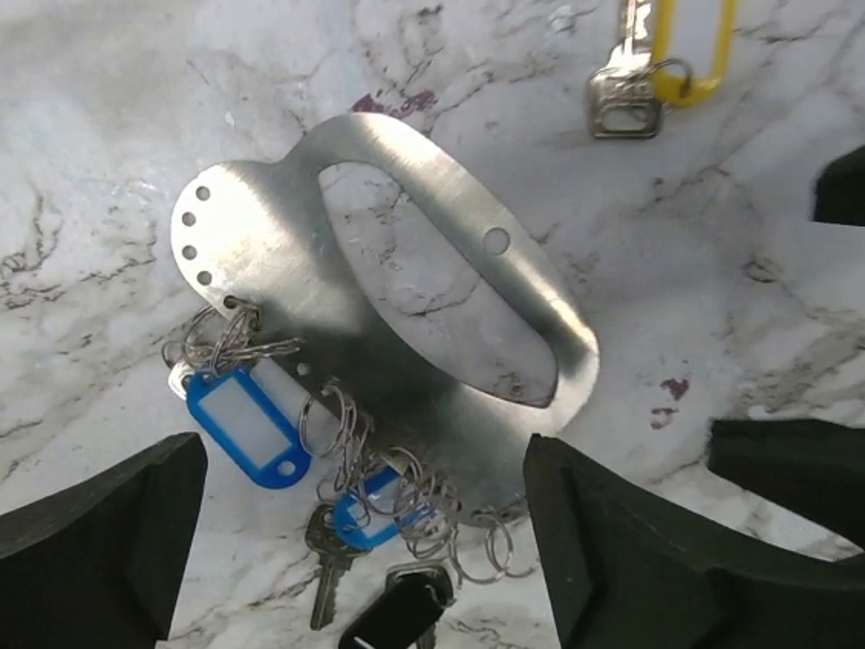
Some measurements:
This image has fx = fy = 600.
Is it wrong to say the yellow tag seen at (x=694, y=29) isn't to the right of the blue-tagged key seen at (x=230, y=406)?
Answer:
yes
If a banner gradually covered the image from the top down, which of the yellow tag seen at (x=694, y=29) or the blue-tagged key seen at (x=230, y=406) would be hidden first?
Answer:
the yellow tag
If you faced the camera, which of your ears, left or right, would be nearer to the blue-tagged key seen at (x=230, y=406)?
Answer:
right
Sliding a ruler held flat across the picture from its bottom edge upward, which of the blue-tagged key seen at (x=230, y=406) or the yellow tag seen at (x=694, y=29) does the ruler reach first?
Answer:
the blue-tagged key
